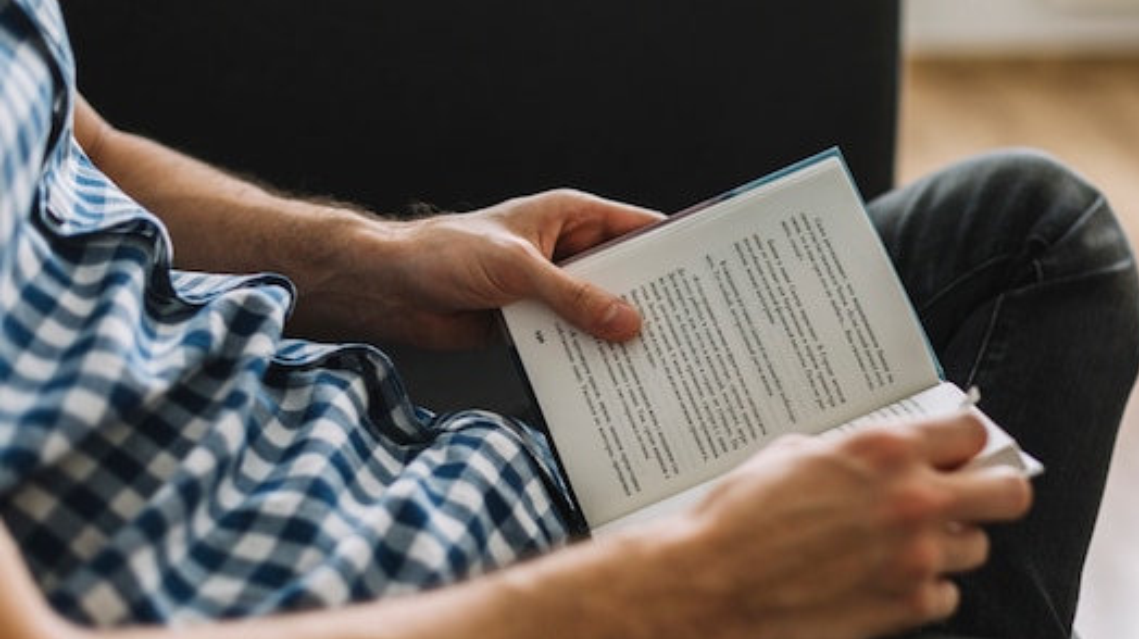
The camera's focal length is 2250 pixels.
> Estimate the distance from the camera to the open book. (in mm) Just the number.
1131
